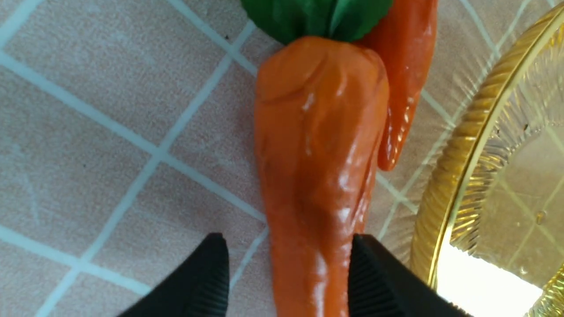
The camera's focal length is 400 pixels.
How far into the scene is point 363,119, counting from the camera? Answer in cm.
Roughly 11.4 centimetres from the viewpoint.
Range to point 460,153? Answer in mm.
The depth is 149 millimetres.
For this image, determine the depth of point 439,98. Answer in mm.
Close to 178 millimetres.
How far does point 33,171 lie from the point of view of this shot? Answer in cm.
It's 11.0 centimetres away.
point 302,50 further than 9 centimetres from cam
yes
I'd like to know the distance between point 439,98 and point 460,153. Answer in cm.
Best guess: 3.9 centimetres.
